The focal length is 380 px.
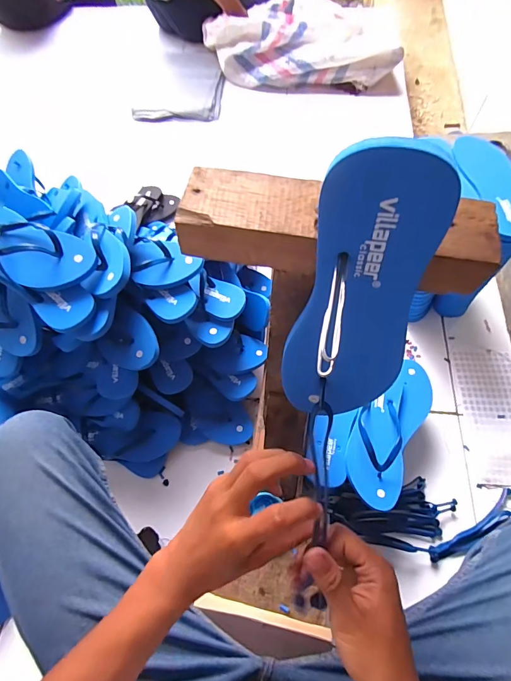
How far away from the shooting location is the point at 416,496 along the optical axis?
2.228 ft

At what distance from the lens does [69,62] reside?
1.31 meters

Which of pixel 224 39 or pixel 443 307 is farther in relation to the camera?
pixel 224 39

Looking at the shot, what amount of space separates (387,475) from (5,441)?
53.3 cm

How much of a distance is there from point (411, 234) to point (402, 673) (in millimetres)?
307

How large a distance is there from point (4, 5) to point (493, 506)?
205.6 centimetres

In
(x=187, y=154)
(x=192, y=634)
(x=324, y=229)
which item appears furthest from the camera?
(x=187, y=154)

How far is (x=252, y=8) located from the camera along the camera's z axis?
1215 millimetres

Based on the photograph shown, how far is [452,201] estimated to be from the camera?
0.20 m

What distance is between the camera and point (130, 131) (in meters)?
1.17

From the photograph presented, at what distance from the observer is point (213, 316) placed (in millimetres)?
665

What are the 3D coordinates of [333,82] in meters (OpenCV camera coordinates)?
(0.245, -0.811, 1.193)

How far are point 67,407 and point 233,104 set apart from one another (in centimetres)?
103.7

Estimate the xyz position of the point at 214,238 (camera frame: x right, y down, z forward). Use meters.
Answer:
(-0.029, -0.073, 0.269)

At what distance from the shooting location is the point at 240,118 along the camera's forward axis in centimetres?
118.8

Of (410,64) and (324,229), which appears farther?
(410,64)

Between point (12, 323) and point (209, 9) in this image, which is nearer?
point (12, 323)

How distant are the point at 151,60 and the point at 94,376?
3.967 feet

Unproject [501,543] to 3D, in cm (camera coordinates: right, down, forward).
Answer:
(27.6, 22.8, 42.5)

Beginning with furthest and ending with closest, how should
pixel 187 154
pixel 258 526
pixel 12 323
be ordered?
pixel 187 154
pixel 12 323
pixel 258 526

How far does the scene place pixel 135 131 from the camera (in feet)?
3.84

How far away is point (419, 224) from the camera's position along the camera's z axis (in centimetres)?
21.1

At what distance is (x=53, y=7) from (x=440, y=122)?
1.47m
